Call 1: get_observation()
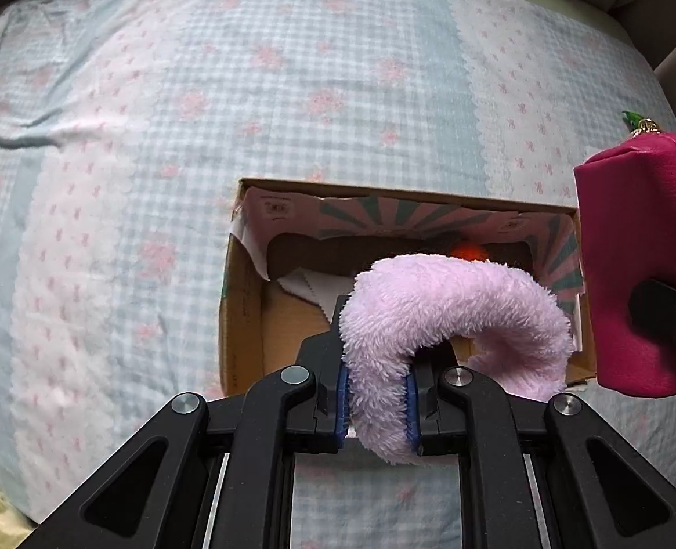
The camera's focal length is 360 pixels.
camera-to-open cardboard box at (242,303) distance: 28.3 cm
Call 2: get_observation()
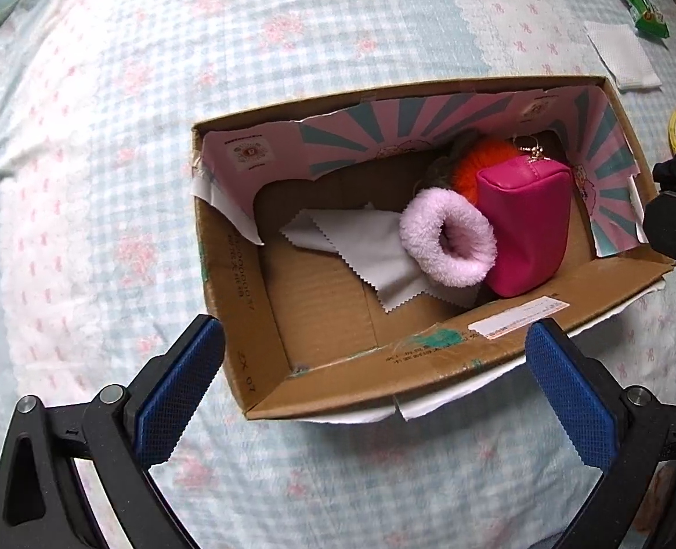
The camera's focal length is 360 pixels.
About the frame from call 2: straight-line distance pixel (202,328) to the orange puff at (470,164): 21.9 cm
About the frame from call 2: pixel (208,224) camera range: 19.6 cm
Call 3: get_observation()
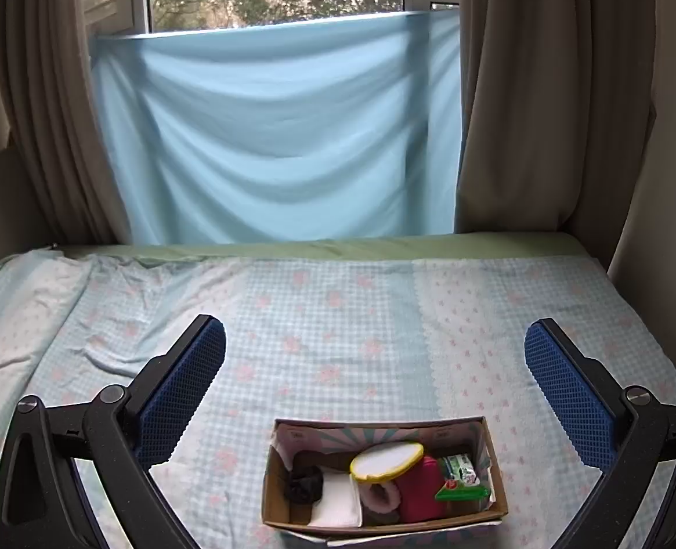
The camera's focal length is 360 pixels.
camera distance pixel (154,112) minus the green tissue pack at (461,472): 57.4 cm
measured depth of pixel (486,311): 76.3 cm
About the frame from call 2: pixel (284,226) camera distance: 28.2 cm
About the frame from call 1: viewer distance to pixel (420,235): 35.0 cm
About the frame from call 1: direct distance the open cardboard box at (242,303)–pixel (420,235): 18.5 cm
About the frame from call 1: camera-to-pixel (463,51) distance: 43.0 cm
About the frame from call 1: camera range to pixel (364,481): 32.1 cm
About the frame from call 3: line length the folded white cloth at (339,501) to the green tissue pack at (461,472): 18.3 cm
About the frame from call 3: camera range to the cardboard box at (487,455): 44.0 cm
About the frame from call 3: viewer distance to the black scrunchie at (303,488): 46.9 cm
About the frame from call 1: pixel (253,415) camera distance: 7.2 cm
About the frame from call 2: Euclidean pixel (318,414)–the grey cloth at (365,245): 13.9 cm
